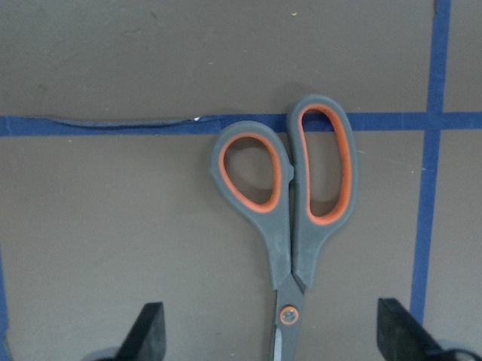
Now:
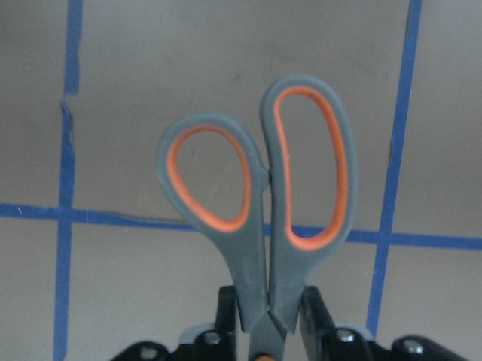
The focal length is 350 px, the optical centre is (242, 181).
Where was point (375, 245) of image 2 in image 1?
[422, 132]
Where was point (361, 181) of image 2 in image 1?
[398, 41]
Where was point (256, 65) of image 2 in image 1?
out of view
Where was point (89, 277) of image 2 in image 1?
[26, 216]
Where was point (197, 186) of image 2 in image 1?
[167, 66]
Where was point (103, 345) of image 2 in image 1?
[62, 309]
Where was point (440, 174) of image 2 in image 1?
out of view
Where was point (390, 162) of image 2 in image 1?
[436, 11]
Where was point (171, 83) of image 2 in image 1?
out of view
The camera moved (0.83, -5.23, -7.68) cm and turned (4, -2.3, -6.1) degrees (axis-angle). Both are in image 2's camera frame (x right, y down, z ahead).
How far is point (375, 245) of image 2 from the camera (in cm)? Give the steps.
In image 1: (422, 132)
Lens distortion: small
With the camera's turn undone = (422, 132) rotated by (-4, 2.3, 6.1) degrees = (442, 176)
Shift in y = 176 − 245 = -69 px
Pixels from centre = 176 − 181 = -5 px
Depth = (focal length × move down − pixels from centre × move ahead) / shift = (350 × (-5.23) − (-5) × (-7.68)) / (-69) = (-1830.5 − 38.4) / (-69) = -1868.9 / (-69) = 27.1 cm
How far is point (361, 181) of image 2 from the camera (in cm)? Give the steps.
In image 1: (398, 41)
Lens distortion: small
With the camera's turn undone = (398, 41) rotated by (-4, 2.3, 6.1) degrees = (424, 84)
Shift in y = 84 − 181 = -97 px
Pixels from centre = 84 − 181 = -97 px
Depth = (focal length × move down − pixels from centre × move ahead) / shift = (350 × (-5.23) − (-97) × (-7.68)) / (-97) = (-1830.5 − 744.96) / (-97) = -2575.46 / (-97) = 26.6 cm
